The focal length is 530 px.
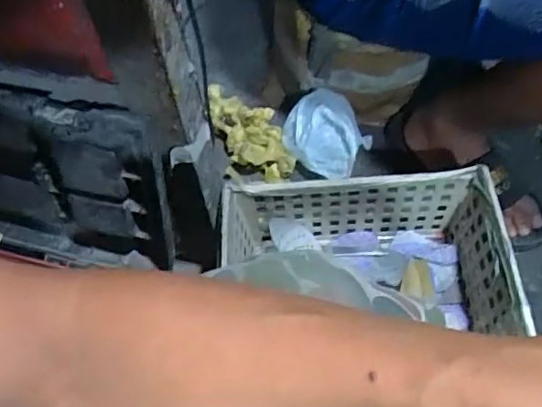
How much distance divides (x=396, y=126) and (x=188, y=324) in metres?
0.715

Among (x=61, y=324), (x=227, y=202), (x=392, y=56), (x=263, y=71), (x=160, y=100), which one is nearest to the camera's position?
(x=61, y=324)

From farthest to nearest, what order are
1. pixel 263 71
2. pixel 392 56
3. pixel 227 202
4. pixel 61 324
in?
pixel 263 71
pixel 392 56
pixel 227 202
pixel 61 324

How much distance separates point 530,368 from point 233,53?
83.2 cm

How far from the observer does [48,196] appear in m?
0.586

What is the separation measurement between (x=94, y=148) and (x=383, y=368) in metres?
0.389

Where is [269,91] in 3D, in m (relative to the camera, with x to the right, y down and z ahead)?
(-0.002, -0.200, 0.939)

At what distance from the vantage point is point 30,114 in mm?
494

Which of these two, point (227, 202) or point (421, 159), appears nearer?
point (227, 202)

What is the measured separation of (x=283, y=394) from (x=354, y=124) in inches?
25.95

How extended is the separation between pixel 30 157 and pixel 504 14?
482mm

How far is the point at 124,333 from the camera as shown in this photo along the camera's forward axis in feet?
0.735

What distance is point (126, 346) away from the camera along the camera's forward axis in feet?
0.727

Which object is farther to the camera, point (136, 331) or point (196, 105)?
point (196, 105)

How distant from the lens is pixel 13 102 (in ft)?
1.646

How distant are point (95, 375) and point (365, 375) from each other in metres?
0.111

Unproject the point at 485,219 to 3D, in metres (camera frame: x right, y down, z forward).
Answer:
(0.254, 0.019, 0.610)

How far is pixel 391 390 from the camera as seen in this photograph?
19.6 centimetres

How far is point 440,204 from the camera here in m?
0.688

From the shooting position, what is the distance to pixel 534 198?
719mm

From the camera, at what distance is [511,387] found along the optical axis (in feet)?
0.606

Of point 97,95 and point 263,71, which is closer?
point 97,95

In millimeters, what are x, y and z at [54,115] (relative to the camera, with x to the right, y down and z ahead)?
(-194, -79, 485)
